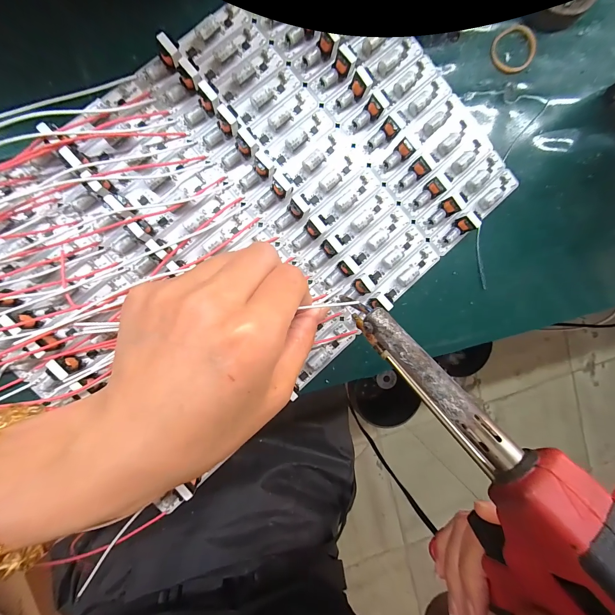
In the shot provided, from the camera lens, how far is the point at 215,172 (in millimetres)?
169

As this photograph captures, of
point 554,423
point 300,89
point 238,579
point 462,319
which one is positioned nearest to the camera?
point 300,89

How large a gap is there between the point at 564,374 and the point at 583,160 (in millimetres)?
1238

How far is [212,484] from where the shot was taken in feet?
0.93

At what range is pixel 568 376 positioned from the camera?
1.10 meters

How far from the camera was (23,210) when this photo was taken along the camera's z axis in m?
0.15

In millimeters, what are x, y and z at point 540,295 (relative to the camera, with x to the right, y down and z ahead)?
(162, -9, 203)

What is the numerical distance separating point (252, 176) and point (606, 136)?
10.16 inches

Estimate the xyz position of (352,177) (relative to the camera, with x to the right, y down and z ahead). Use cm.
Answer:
(2.8, -8.1, 18.1)

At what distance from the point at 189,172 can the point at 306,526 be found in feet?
1.07

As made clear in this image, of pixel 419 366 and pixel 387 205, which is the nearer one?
pixel 419 366

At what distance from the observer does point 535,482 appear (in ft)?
0.34

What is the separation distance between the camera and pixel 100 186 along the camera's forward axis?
0.15 meters

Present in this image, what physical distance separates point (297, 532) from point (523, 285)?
11.50 inches

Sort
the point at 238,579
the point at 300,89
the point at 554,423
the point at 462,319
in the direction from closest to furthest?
the point at 300,89 → the point at 462,319 → the point at 238,579 → the point at 554,423

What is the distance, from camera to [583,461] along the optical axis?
1117 mm

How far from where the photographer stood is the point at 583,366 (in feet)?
3.66

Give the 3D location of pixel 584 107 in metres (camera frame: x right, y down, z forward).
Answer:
(0.197, -0.143, 0.208)

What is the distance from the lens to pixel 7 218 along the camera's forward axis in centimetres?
14.9

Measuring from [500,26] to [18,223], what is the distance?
1.046ft

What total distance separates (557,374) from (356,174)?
1.33 metres

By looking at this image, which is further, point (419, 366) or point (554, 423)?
point (554, 423)
